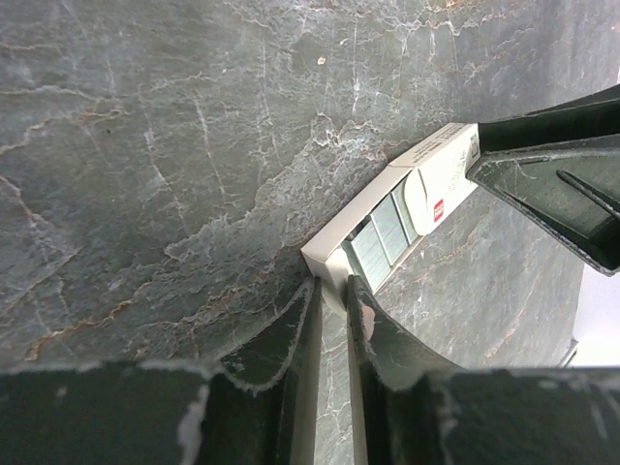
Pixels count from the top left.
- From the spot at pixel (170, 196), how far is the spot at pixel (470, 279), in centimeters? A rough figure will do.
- 20cm
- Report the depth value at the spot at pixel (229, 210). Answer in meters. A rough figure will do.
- 0.12m
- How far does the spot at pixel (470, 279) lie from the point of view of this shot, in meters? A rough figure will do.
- 0.25m
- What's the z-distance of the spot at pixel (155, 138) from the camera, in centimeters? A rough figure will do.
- 10cm
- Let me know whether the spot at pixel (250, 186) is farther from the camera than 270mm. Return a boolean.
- false
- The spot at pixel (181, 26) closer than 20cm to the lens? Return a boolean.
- true
